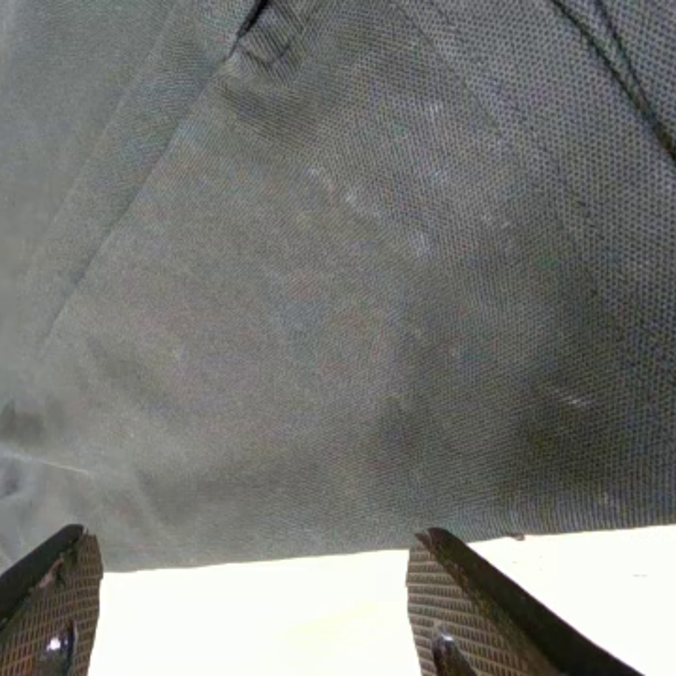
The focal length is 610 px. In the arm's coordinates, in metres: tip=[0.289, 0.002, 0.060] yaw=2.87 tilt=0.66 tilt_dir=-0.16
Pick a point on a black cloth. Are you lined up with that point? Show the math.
Black cloth: at (291, 278)
Where the gripper would land, going straight down: (436, 373)
Gap right in the picture ≈ -0.042 m
Gap up in the picture ≈ 0.012 m
Picture right, in the arm's axes = (cos(yaw), sin(yaw)) = (cos(2.87), sin(2.87)) = (-0.963, 0.268)
Picture up, in the arm's axes = (-sin(yaw), cos(yaw)) = (-0.268, -0.963)
Move = gap right × picture right + gap up × picture up = -0.042 × (-0.963, 0.268) + 0.012 × (-0.268, -0.963) = (0.037, -0.023) m
Goal = tip + move = (0.289, 0.002) + (0.037, -0.023) = (0.326, -0.021) m
Distance to move = √(0.037² + (-0.023)²) = 0.044 m
Lined up (within 0.02 m)? 0.044 ≥ 0.02, so no
